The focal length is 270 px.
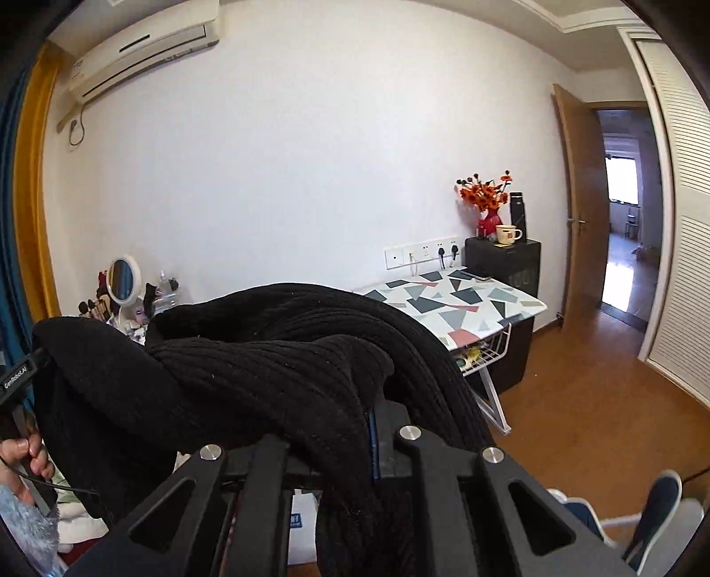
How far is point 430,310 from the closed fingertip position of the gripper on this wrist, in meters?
0.78

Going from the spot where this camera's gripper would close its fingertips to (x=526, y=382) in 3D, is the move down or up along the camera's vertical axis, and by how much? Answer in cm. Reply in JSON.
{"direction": "down", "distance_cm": 44.6}

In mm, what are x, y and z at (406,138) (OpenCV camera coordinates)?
(217, -667, 972)

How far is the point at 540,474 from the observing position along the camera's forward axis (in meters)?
0.81

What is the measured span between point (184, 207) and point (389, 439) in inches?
42.37

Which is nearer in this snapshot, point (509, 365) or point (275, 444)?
point (275, 444)

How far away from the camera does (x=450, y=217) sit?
3.747 ft

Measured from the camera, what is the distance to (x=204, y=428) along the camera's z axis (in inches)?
3.53

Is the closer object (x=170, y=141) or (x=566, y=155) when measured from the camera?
(x=170, y=141)

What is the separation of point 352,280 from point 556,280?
148.3 centimetres

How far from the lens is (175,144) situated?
0.74m

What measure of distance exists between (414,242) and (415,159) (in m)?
0.36

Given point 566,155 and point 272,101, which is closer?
point 272,101

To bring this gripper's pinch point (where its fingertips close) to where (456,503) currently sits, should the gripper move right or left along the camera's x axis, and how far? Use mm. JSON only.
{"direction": "right", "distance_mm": 22}

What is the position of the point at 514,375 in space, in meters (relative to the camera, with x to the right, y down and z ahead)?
(0.888, 0.414, 1.283)

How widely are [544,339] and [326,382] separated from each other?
2095 mm

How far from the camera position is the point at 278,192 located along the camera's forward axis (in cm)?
92.7

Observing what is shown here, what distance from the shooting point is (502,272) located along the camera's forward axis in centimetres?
105.6

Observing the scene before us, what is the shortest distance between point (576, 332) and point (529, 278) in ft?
3.61

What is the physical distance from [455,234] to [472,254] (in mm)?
126

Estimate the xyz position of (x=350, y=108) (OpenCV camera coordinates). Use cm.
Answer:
(-1.2, -74.6, 87.7)

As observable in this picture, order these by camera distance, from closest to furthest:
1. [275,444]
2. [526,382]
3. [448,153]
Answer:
[275,444] < [448,153] < [526,382]

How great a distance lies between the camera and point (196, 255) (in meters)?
0.92

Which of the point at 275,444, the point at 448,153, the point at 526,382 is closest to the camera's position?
the point at 275,444

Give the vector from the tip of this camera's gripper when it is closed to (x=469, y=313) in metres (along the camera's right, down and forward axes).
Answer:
(0.369, 0.004, 0.688)

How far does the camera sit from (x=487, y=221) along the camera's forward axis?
3.650ft

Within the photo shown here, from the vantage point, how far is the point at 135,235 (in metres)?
0.81
